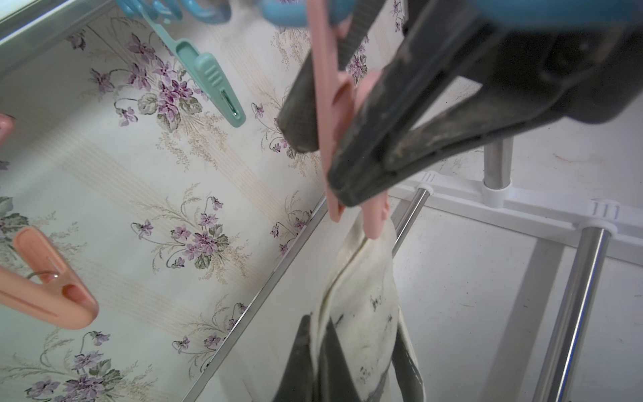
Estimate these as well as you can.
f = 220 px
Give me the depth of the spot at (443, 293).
10.2 inches.

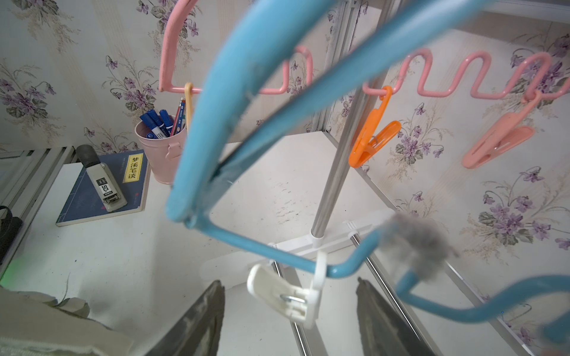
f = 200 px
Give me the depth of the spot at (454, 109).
15.3 inches.

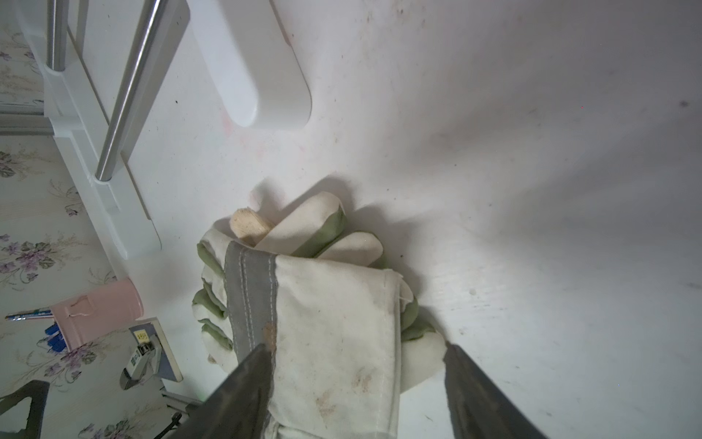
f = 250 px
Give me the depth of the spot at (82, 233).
25.4 inches.

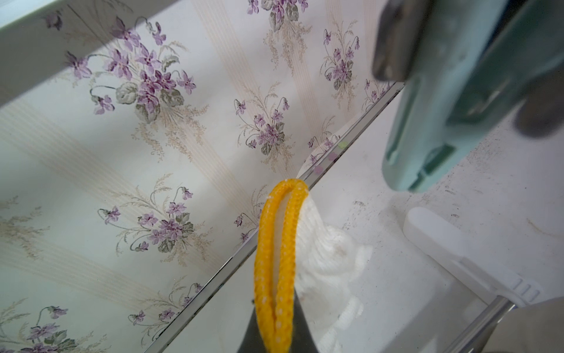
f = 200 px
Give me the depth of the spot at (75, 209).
9.4 inches.

